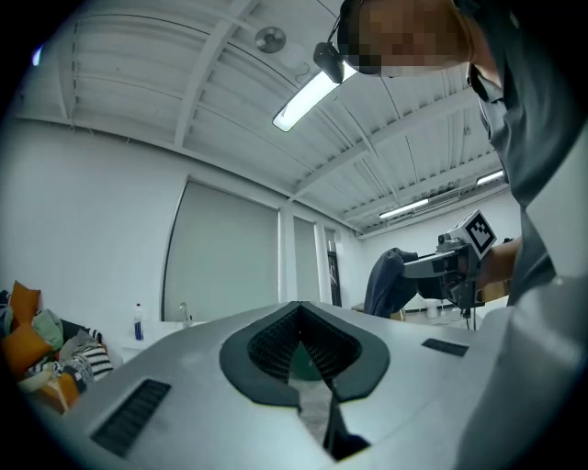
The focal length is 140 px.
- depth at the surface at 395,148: 1614 millimeters.
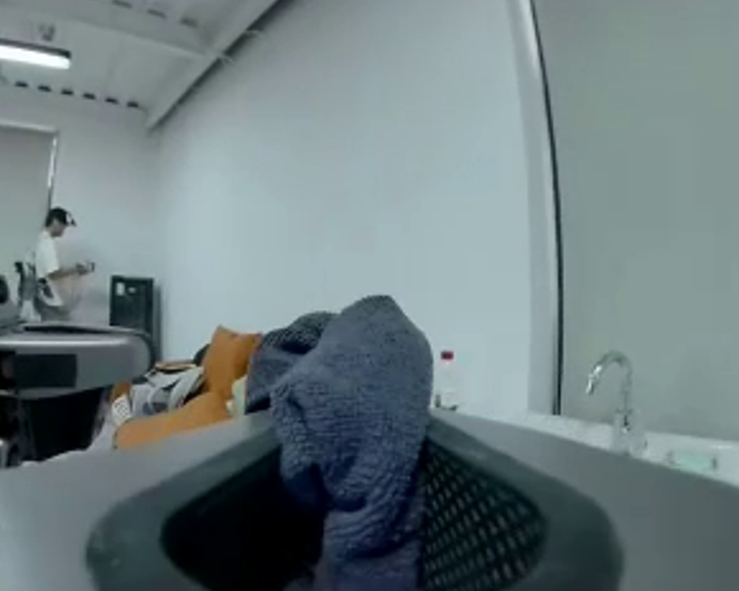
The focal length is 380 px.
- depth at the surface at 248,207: 2086 millimeters.
